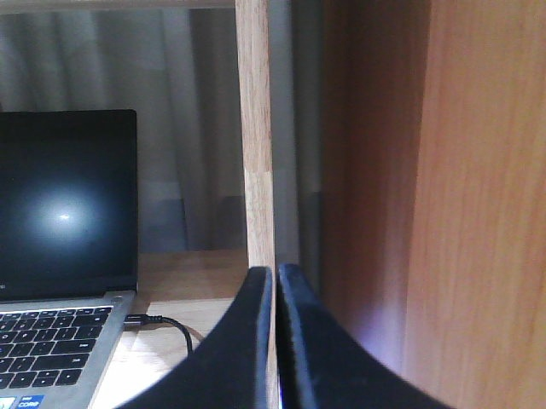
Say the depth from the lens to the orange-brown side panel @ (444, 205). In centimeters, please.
33.9 cm
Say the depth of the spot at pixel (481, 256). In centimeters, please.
30.8 cm
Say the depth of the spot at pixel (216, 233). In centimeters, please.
64.8 cm
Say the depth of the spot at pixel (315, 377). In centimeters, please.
6.7 cm
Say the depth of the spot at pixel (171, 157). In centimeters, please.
62.2 cm
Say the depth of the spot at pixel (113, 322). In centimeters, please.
42.5 cm
